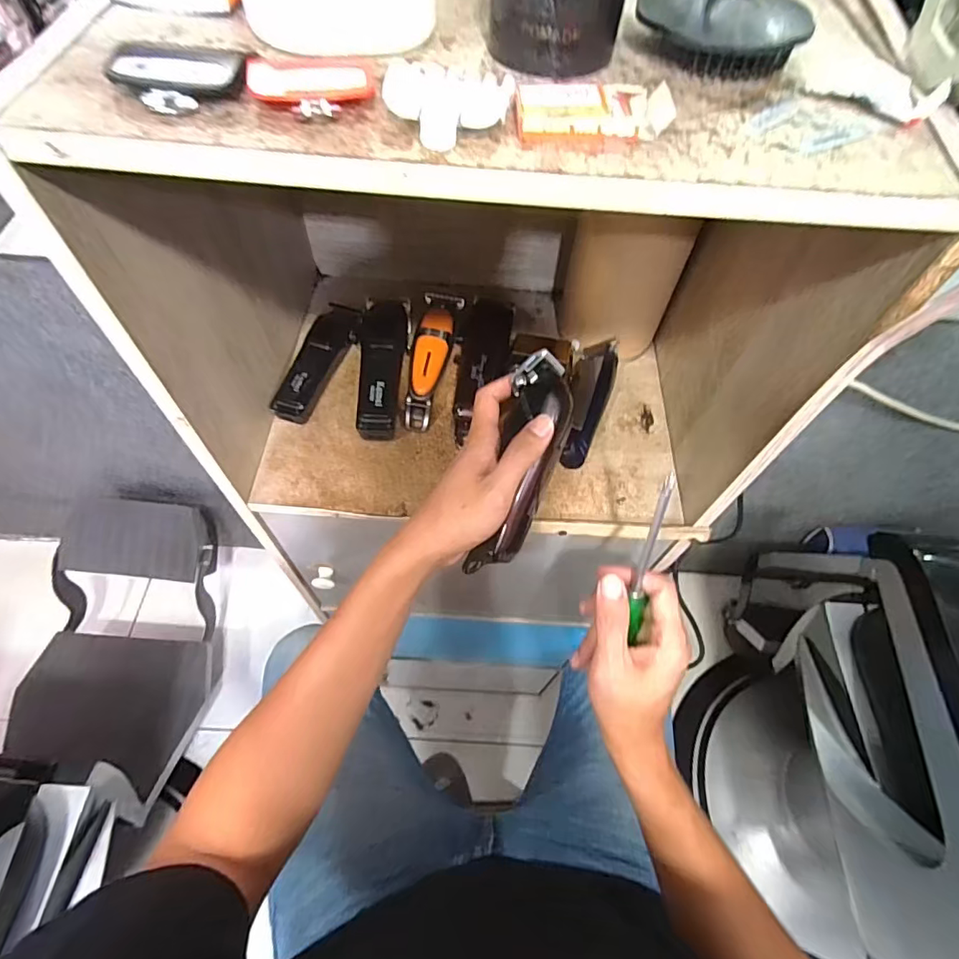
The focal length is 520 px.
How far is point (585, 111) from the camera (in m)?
0.209
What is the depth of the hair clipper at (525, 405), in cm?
40.4
